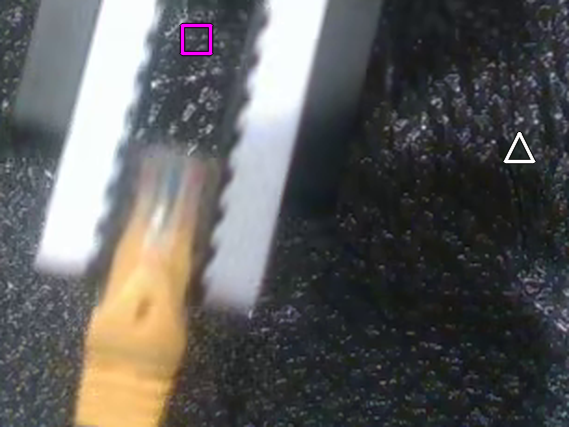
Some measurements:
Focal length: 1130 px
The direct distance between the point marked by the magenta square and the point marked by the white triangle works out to 119 mm.
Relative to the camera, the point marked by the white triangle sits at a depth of 381 mm.
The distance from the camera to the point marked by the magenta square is 401 mm.
